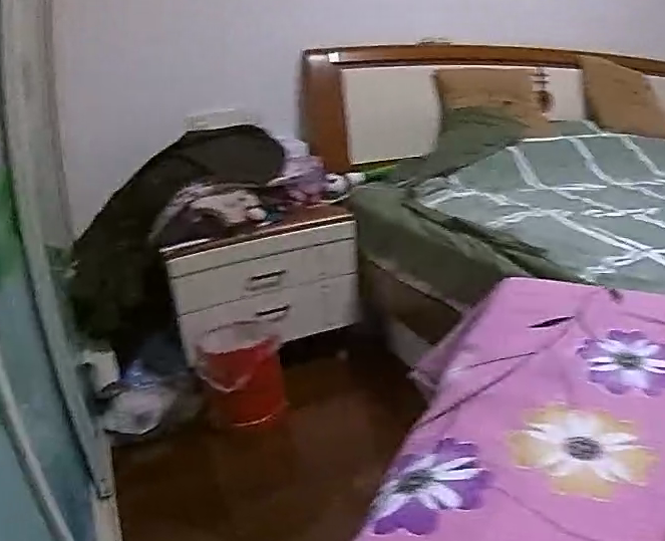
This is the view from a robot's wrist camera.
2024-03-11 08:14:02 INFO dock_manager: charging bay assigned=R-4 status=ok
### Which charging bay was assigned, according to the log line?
The assigned charging bay was R-4.

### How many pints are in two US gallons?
16 pints

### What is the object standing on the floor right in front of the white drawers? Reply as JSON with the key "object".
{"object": "red bucket"}

### I need to know which of the red bucket seen at (242,369) and the point at (634,301) is farther from the camera.
the red bucket seen at (242,369)

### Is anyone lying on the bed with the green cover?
No, nobody is.

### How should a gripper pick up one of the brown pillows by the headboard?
Pinch a corner or edge and lift.

